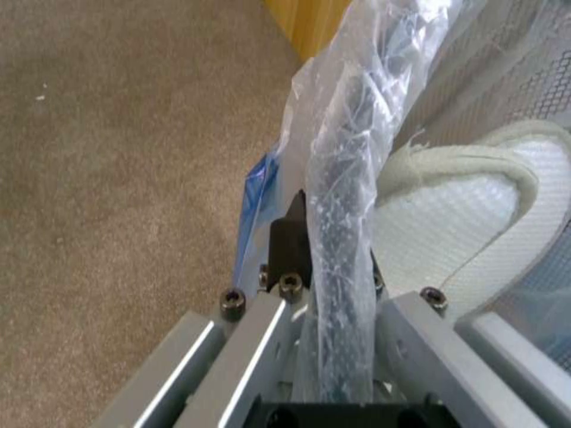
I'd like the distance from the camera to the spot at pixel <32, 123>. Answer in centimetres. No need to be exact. 49 centimetres
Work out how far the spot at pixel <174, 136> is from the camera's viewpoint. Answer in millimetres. 530 millimetres
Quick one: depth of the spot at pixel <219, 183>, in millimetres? 504 millimetres
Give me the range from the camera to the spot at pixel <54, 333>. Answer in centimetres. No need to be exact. 37 centimetres
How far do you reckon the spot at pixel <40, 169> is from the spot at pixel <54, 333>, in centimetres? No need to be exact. 21 centimetres
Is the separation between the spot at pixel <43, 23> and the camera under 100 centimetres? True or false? True
